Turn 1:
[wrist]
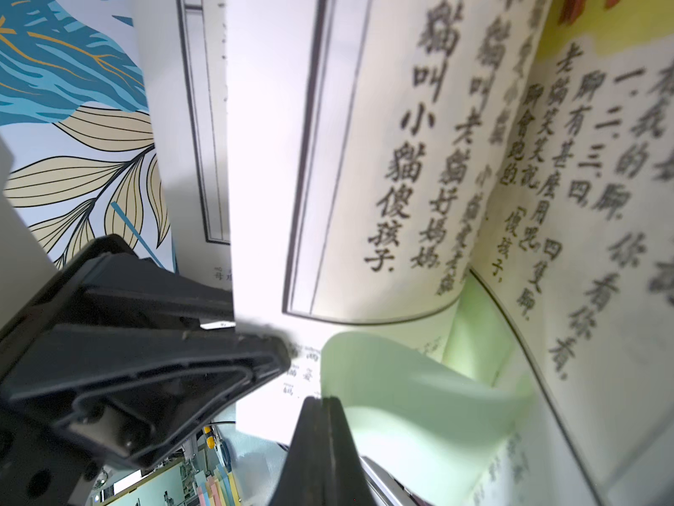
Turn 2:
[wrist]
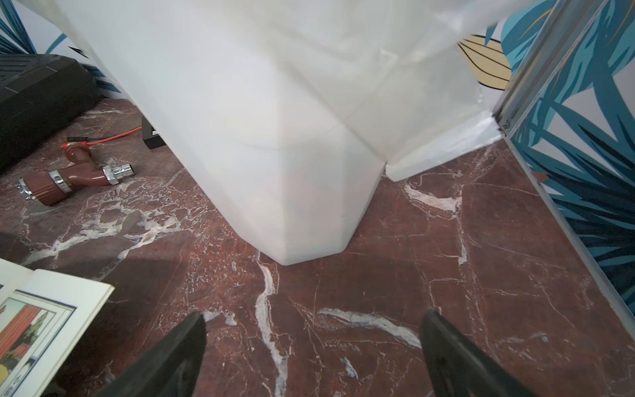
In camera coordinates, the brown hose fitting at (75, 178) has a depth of 285 mm.
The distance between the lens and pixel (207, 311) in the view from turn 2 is 204 mm.
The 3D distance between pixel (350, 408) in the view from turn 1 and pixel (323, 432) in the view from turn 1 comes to 26 mm.
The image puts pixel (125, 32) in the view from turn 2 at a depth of 68 mm.
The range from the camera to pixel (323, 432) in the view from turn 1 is 76 mm.
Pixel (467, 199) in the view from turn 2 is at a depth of 269 mm.
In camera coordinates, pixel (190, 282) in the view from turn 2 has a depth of 221 mm.
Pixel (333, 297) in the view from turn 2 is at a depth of 207 mm.
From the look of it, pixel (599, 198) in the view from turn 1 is 77 mm from the camera.
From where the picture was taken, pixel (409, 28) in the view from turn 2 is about 64 mm away.
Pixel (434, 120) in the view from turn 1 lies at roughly 70 mm from the camera.
